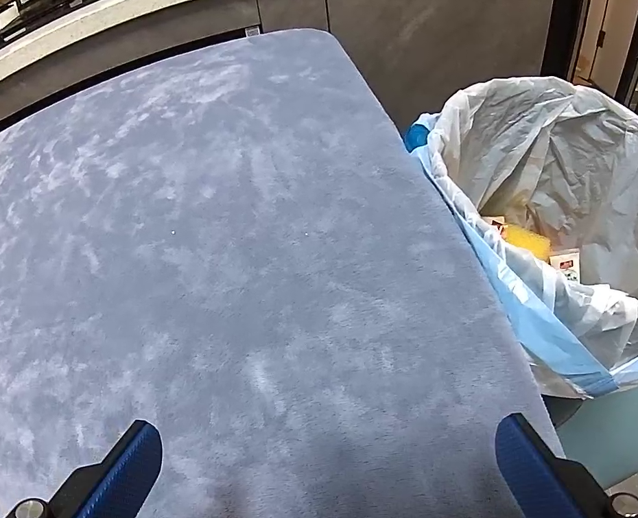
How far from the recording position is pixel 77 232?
279mm

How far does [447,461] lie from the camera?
15.7 centimetres

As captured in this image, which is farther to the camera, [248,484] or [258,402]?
[258,402]

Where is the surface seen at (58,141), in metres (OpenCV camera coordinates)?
(-0.281, -0.133, 0.384)

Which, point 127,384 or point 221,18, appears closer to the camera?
point 127,384

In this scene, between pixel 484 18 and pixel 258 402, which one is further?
pixel 484 18

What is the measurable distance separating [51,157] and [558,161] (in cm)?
52.0

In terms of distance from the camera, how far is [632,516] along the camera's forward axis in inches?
2.00

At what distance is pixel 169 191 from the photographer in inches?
11.41

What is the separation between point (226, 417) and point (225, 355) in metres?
0.033

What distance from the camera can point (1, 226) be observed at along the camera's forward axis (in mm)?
307

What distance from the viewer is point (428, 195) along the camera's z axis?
25.7cm

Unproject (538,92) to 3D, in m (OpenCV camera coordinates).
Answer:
(0.199, -0.157, 0.329)

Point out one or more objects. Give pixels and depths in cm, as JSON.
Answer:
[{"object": "table", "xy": [186, 235], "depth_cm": 25.8}]

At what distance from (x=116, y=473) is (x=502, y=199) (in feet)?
1.422

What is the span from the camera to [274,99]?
0.353 m

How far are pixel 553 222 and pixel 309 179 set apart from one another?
312 millimetres

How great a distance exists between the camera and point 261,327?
209mm
